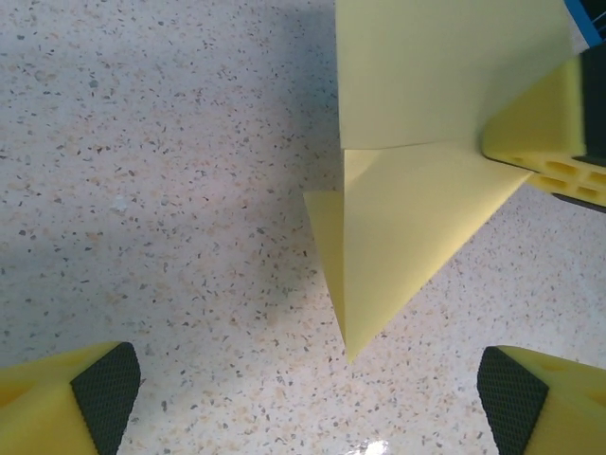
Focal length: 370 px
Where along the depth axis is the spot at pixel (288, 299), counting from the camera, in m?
The spot at pixel (288, 299) sits about 0.202m away.

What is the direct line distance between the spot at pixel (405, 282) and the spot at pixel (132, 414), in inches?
Close to 5.0in.

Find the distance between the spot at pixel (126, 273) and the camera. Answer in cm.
I'd say 17.1cm.

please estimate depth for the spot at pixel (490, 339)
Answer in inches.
I'd say 10.1in.

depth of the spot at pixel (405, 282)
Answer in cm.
About 15.1cm.

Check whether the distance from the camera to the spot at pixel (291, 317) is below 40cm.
Yep.

